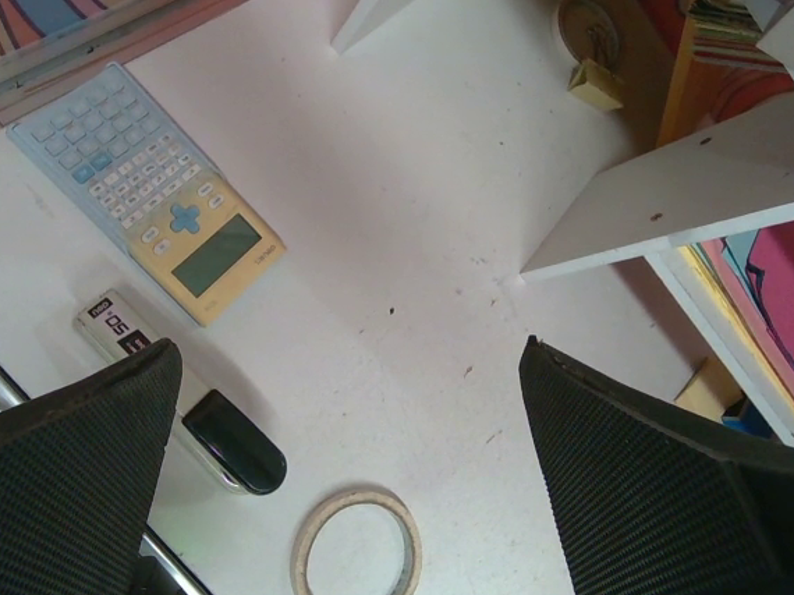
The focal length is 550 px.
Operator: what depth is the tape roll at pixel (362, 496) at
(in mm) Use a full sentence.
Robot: The estimated depth of the tape roll at pixel (362, 496) from the camera is 374 millimetres.
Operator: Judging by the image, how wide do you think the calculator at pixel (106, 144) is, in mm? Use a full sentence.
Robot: The estimated width of the calculator at pixel (106, 144) is 80 millimetres.
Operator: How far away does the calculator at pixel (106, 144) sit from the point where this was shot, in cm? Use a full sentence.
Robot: In this image, the depth of the calculator at pixel (106, 144) is roughly 33.3 centimetres.
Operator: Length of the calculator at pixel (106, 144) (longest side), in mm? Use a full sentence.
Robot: Measured end to end, the calculator at pixel (106, 144) is approximately 159 millimetres.
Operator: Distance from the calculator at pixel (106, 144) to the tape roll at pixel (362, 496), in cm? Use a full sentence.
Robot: A string stretched from the tape roll at pixel (362, 496) to the calculator at pixel (106, 144) would measure 28.3 centimetres.
